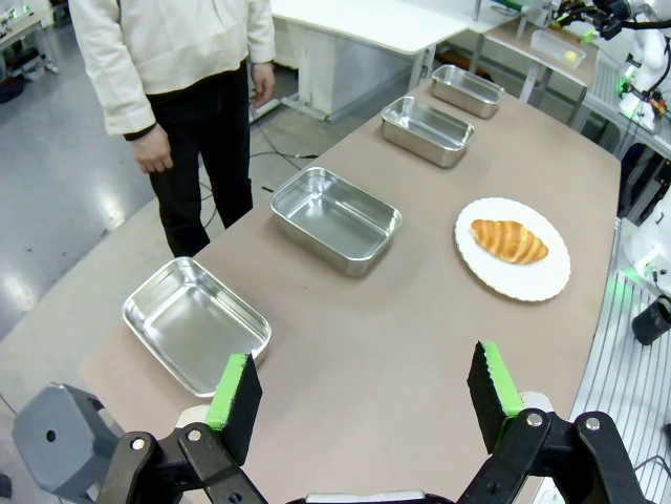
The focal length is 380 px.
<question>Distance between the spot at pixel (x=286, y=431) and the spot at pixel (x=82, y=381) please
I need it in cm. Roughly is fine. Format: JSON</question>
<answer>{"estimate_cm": 132}</answer>
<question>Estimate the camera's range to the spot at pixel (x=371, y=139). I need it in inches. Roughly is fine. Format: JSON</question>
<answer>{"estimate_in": 31}</answer>
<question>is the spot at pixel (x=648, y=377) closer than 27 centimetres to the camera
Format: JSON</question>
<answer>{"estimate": false}</answer>
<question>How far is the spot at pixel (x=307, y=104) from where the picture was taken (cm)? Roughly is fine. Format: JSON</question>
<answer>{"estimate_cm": 233}</answer>
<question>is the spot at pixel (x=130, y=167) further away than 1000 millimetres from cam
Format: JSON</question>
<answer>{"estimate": true}</answer>
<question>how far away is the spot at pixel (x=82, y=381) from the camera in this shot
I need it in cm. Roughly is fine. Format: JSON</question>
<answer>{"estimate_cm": 126}</answer>
